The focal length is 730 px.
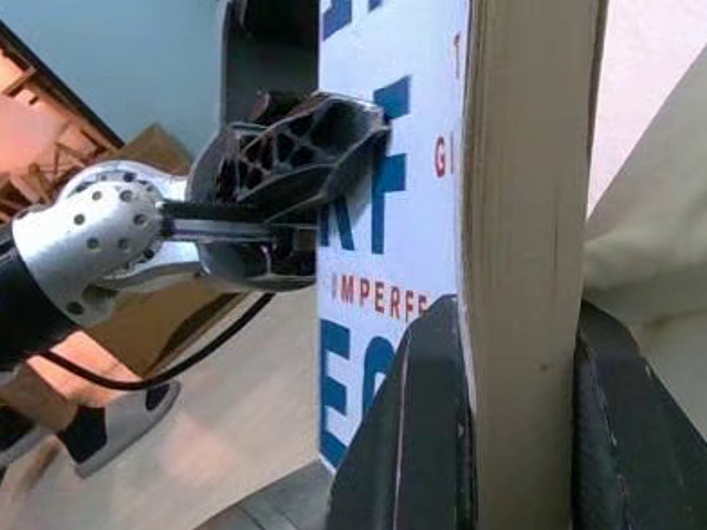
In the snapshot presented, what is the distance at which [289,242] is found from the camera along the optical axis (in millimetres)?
205

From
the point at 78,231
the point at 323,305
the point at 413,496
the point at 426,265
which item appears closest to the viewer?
the point at 413,496

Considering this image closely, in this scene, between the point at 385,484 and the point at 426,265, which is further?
the point at 426,265

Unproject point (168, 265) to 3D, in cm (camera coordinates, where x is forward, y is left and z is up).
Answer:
(30.6, 7.4, 0.0)

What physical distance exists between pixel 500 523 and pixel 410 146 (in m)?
0.07

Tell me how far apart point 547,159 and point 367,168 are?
7.4cm

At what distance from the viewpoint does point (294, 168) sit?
0.547 feet

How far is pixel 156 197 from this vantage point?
0.30m

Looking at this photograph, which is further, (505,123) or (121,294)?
(121,294)

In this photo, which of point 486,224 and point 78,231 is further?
point 78,231

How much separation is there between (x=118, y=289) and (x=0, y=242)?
50mm

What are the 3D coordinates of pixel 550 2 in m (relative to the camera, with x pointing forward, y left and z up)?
(0.071, -0.020, 0.027)

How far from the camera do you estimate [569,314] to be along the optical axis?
0.08m

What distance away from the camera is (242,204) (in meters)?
0.20

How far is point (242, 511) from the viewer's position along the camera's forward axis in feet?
1.34

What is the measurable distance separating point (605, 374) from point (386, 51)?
82 millimetres

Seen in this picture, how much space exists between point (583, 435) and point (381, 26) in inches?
3.55

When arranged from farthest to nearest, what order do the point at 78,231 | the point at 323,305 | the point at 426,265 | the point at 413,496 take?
the point at 78,231
the point at 323,305
the point at 426,265
the point at 413,496

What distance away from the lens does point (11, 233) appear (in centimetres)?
31.7

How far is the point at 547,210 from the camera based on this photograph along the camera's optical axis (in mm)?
75

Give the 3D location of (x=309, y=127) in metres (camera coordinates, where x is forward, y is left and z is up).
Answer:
(0.160, 0.009, 0.030)

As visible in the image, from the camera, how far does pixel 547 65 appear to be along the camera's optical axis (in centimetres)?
7.3
